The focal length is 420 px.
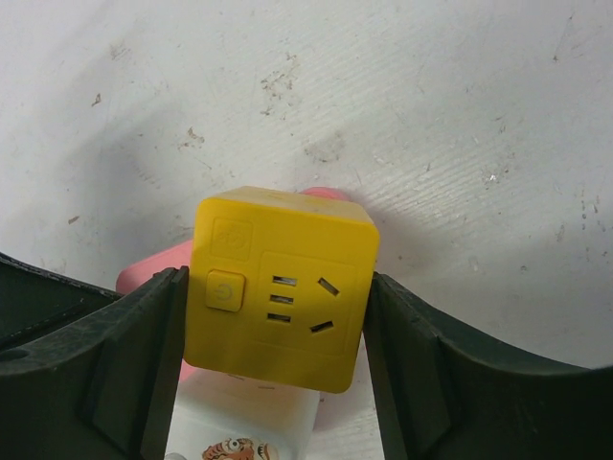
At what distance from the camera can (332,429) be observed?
0.230 meters

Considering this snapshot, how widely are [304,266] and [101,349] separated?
66mm

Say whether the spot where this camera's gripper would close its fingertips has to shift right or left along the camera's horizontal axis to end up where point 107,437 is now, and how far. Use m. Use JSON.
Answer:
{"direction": "left", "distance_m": 0.027}

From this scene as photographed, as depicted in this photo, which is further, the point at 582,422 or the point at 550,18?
the point at 550,18

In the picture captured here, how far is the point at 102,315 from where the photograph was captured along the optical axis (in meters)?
0.097

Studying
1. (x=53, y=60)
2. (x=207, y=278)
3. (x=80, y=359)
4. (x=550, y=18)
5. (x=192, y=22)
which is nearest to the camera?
(x=80, y=359)

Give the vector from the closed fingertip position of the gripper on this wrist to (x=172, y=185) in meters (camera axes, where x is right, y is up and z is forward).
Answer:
(-0.078, 0.048, 0.125)

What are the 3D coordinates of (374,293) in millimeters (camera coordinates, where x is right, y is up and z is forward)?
(21, -20, 131)

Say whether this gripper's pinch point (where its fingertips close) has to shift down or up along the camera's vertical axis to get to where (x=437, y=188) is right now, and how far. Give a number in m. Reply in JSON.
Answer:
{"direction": "up", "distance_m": 0.039}

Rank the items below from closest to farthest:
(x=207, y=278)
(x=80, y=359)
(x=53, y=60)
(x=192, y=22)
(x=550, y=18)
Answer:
(x=80, y=359), (x=207, y=278), (x=550, y=18), (x=192, y=22), (x=53, y=60)

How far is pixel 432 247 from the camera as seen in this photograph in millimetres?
210

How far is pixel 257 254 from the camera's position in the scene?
13.1 centimetres

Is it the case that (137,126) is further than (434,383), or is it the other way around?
(137,126)

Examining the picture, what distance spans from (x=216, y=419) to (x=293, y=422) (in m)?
0.030

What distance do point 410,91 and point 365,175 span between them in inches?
1.89

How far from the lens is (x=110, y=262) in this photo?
295 mm

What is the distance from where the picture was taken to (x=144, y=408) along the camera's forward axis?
0.097 meters

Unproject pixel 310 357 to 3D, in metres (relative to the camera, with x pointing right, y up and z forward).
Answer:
(0.001, -0.041, 0.133)

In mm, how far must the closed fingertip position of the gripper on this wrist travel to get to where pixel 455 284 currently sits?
101

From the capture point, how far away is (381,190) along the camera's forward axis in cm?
22.0

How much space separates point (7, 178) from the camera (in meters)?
0.344

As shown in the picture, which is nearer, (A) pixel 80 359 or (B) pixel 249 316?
(A) pixel 80 359

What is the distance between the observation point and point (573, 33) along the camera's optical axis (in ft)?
0.616

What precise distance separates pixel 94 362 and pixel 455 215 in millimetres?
176

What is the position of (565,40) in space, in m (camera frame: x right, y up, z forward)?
(0.115, 0.084, 0.189)

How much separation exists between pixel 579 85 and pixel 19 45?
1.334ft

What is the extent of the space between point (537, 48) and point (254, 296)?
17.1cm
